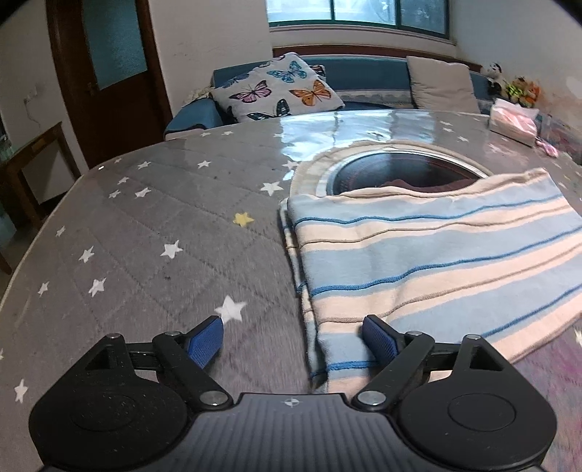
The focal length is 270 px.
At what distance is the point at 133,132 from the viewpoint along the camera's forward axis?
173.0 centimetres

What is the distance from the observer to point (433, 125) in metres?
0.441

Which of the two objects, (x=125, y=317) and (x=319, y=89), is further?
(x=319, y=89)

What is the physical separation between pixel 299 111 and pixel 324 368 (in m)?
1.419

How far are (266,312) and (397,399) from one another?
5.06 inches

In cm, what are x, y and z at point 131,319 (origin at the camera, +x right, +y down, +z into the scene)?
(-12.9, 5.0, 18.5)

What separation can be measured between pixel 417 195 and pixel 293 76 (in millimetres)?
1434

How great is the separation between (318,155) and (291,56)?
4.775ft

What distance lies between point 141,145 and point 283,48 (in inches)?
53.84

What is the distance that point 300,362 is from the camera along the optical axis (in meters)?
0.155

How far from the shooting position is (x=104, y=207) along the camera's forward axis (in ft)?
1.051

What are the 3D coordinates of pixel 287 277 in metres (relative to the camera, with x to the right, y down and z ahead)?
(-0.003, 0.016, 0.204)

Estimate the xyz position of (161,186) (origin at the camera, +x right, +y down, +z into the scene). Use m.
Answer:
(-0.181, -0.098, 0.336)

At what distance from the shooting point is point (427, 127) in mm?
427

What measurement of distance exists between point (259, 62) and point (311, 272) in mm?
1807

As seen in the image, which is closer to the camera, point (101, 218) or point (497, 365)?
point (497, 365)

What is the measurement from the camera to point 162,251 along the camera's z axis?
0.237m

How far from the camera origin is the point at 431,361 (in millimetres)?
92

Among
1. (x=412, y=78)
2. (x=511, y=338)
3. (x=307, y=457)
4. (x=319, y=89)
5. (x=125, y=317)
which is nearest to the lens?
(x=307, y=457)

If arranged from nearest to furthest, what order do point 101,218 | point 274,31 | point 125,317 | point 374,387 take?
point 374,387 < point 125,317 < point 101,218 < point 274,31

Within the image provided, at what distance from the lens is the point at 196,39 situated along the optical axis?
4.203 ft

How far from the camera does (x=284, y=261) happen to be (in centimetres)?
21.6

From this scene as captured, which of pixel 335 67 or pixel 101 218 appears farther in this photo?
pixel 335 67
